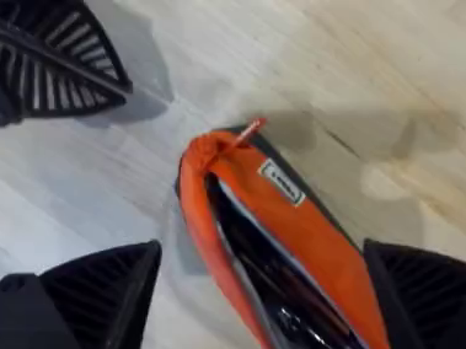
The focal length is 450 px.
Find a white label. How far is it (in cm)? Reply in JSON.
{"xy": [271, 171], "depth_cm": 28.5}
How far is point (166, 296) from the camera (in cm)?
36.3
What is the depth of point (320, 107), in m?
0.338
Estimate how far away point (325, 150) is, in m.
0.343
